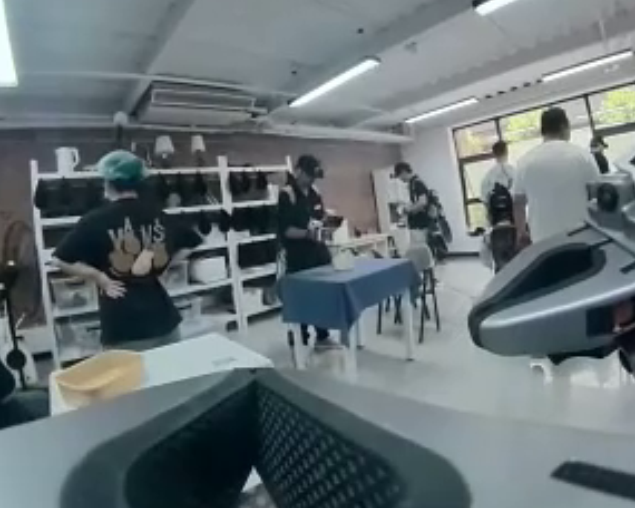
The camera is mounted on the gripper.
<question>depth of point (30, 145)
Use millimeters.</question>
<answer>2711</answer>
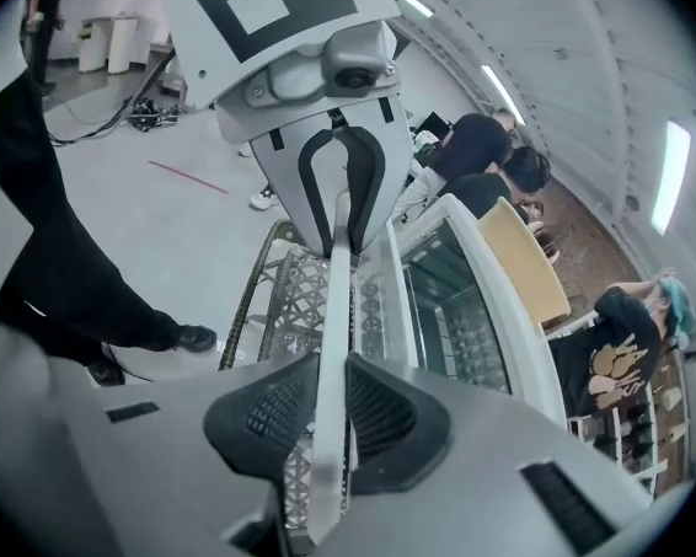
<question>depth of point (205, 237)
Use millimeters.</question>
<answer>968</answer>
